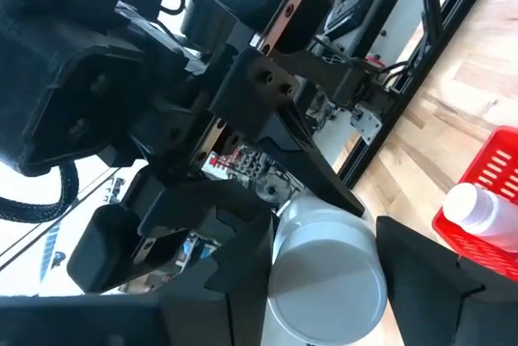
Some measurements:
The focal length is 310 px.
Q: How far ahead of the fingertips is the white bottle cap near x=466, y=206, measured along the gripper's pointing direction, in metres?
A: 0.144
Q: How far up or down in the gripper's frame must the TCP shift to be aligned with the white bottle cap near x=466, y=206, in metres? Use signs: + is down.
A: 0.060
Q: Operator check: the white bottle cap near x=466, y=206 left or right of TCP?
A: right
